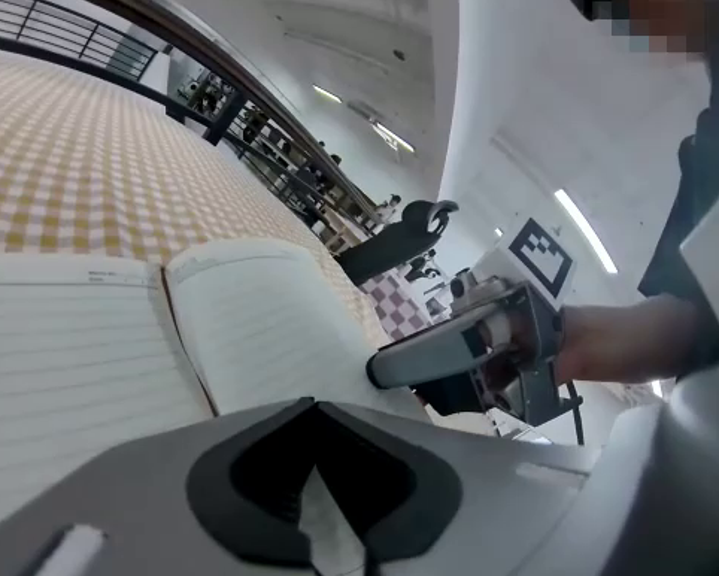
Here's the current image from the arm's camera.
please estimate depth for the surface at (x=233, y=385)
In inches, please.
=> ~4.4 inches
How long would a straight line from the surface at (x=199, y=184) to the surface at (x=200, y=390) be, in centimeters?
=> ~29.4 centimeters
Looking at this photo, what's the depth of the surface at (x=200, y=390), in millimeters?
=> ~93 millimeters
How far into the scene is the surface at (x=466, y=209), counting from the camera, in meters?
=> ~6.541 meters
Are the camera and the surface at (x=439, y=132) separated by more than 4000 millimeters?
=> No
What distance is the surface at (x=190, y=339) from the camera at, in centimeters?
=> ~10.8 centimeters
